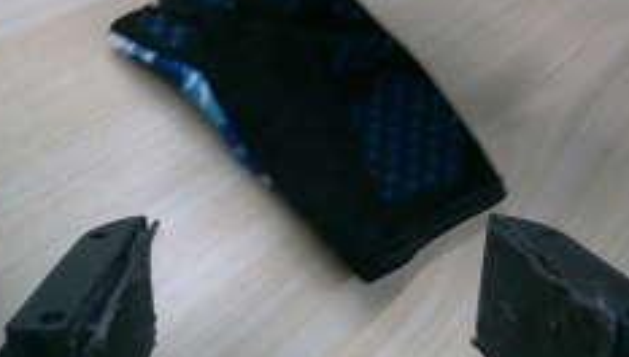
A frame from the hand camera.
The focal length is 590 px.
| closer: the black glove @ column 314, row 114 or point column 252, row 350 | Point column 252, row 350 |
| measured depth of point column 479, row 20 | 25.9 cm |
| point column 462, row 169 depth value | 18.4 cm |
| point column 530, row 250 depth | 8.7 cm |
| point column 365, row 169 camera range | 17.3 cm |
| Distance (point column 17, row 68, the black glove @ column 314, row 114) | 8.8 cm |
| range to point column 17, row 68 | 16.8 cm |
